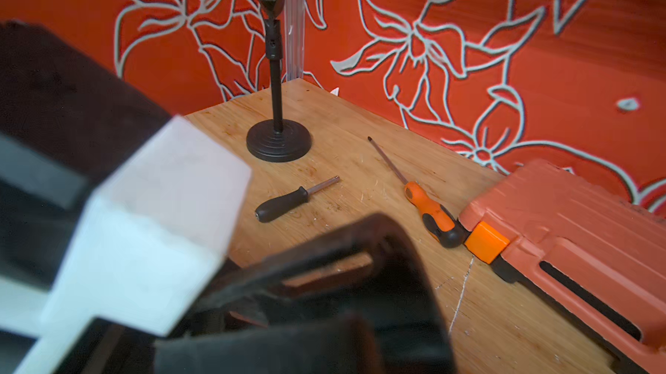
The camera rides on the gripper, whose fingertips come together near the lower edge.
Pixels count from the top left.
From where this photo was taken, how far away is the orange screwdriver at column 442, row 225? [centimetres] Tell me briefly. Its depth is about 31 centimetres.
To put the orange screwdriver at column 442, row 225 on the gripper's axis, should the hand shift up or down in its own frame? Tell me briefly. It's down.
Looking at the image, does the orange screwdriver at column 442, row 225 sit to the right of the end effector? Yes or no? Yes.
